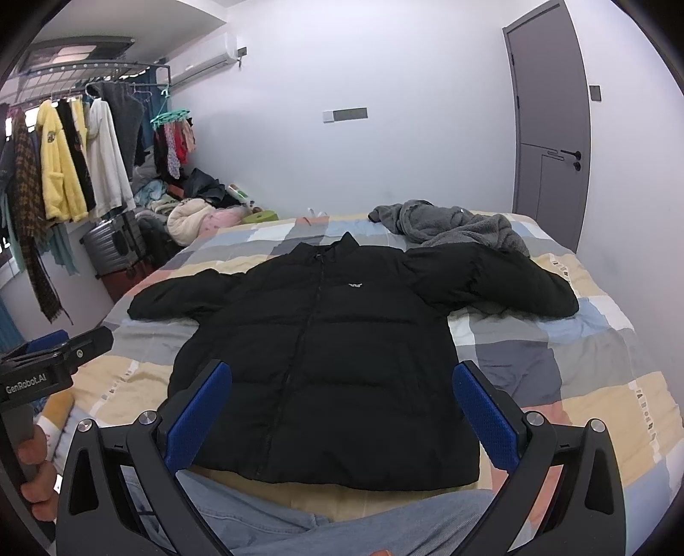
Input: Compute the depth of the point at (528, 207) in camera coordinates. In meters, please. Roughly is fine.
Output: 1.6
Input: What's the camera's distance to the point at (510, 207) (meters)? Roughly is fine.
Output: 1.9
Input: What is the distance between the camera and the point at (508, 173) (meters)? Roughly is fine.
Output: 1.7
